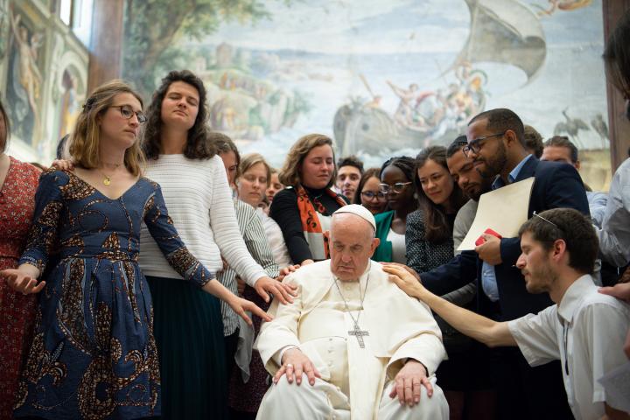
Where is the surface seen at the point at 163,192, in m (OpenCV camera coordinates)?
(-0.88, -0.10, 3.54)

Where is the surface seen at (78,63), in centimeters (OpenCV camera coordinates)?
(-574, -355, 1473)

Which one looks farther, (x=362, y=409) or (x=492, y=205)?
(x=492, y=205)

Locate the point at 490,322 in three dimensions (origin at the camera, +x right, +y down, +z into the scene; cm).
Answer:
(103, 66, 358)

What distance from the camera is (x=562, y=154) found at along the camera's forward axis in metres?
5.64

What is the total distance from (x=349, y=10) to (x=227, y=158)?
13.1m

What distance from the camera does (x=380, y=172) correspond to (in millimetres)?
5609

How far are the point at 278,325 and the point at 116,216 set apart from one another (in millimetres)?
1111

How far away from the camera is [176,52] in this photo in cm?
1614

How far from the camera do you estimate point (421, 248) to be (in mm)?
4523

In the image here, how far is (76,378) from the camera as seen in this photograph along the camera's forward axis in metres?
2.81

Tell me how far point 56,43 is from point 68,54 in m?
0.60

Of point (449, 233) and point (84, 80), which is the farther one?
point (84, 80)

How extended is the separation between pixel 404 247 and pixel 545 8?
44.8ft

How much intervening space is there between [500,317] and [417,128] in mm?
12301

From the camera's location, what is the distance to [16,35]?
39.7ft

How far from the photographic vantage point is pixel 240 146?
15.9 meters

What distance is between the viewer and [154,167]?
143 inches

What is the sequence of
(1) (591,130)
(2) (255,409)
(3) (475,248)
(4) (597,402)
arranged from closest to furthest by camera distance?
(4) (597,402), (3) (475,248), (2) (255,409), (1) (591,130)

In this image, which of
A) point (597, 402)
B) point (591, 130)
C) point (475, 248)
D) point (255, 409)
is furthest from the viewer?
point (591, 130)

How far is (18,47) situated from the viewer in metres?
12.2

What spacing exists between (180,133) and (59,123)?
11369mm

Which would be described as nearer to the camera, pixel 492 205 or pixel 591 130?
pixel 492 205
